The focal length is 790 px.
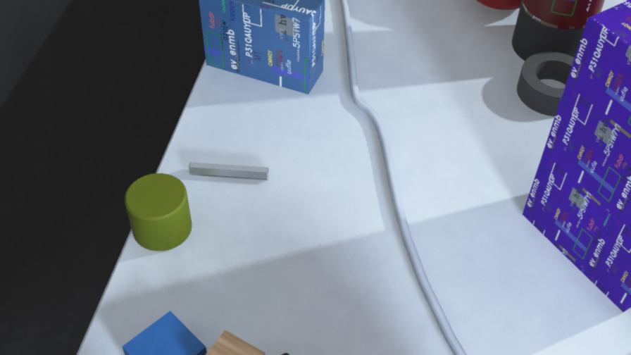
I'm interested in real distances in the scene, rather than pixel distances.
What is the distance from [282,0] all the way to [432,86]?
0.135m

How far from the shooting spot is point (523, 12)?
0.614 m

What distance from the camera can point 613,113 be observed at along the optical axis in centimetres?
41.8

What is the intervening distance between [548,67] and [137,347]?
0.373 metres

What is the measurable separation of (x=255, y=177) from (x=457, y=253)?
145mm

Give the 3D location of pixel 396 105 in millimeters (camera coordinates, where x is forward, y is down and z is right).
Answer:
(597, -54, 61)

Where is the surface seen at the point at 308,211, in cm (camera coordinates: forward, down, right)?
(52.7, 2.3, -0.4)

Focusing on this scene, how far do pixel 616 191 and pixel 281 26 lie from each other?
256mm

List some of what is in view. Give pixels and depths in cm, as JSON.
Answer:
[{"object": "cylinder", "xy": [158, 211], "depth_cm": 48.2}]

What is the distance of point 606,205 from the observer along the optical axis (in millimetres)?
452

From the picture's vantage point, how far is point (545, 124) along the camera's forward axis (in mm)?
586

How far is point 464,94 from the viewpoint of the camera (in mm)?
606

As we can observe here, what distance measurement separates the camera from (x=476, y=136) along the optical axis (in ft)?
1.891

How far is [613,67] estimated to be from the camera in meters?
0.405

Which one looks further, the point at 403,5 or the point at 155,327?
the point at 403,5

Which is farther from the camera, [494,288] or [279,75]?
[279,75]

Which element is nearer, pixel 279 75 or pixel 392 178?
pixel 392 178

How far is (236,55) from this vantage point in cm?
60.3
